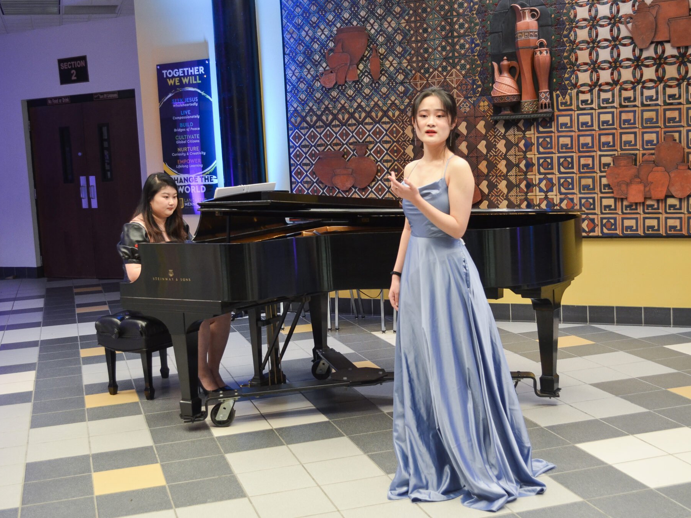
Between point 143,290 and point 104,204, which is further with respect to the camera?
point 104,204

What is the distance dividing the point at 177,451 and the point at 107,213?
6.25m

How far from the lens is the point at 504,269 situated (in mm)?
3275

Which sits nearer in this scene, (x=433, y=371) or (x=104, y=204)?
(x=433, y=371)

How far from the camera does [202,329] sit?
3.99 metres

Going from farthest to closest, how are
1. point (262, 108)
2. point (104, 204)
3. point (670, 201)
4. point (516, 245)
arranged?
point (104, 204), point (262, 108), point (670, 201), point (516, 245)

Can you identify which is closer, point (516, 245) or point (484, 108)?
point (516, 245)

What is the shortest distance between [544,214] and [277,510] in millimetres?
1979

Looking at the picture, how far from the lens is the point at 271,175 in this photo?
6.43 metres

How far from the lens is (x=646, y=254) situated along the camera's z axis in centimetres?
522

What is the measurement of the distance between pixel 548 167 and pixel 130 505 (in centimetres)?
395

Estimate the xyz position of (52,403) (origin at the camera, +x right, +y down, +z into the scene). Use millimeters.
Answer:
(-1675, 824, 4052)

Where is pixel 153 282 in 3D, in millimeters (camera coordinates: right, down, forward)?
(-911, 113, 3366)

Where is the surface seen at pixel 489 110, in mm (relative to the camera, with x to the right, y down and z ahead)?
(1115, -1154, 5499)

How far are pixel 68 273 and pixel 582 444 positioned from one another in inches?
308

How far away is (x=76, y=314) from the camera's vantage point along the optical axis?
6.74m

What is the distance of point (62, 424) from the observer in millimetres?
3669

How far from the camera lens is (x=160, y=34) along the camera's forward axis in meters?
6.82

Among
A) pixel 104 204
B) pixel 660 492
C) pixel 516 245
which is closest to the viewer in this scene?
pixel 660 492

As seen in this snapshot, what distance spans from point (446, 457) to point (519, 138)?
3.39 m

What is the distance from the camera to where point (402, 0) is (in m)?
5.67

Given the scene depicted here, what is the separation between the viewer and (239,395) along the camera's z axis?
11.7ft

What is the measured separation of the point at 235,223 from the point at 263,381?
0.95 m
